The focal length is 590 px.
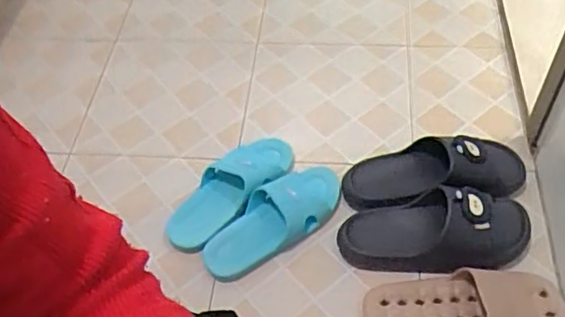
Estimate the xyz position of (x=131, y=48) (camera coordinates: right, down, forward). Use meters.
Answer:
(-0.343, -0.249, 1.331)

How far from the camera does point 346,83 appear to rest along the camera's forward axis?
120.1 centimetres

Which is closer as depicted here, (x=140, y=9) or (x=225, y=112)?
(x=225, y=112)

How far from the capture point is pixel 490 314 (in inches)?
31.49

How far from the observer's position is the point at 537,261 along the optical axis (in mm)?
841

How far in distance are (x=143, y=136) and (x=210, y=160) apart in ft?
0.68

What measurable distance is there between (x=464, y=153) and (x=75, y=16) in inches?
39.48

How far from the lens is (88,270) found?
1.015 feet

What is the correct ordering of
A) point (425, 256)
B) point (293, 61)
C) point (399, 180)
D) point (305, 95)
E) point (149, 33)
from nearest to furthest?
1. point (425, 256)
2. point (399, 180)
3. point (305, 95)
4. point (293, 61)
5. point (149, 33)

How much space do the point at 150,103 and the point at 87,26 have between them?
1.186ft

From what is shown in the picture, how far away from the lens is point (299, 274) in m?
0.89

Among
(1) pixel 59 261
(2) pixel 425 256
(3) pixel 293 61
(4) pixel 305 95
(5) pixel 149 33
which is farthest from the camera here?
(5) pixel 149 33

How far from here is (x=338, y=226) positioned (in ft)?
3.04

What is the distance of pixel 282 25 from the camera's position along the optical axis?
1.29 meters

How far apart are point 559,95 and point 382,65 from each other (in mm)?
399

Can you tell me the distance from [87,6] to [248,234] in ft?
2.83

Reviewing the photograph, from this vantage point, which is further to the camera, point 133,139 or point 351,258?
point 133,139

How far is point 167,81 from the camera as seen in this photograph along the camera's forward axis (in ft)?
3.99

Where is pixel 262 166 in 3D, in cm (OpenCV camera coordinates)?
(-3.3, 1.3, 97.2)

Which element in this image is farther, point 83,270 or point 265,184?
point 265,184

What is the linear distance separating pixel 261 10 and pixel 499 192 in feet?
2.11

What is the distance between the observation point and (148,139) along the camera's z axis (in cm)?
113.7

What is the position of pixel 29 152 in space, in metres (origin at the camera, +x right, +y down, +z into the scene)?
(-0.124, -0.003, 0.288)
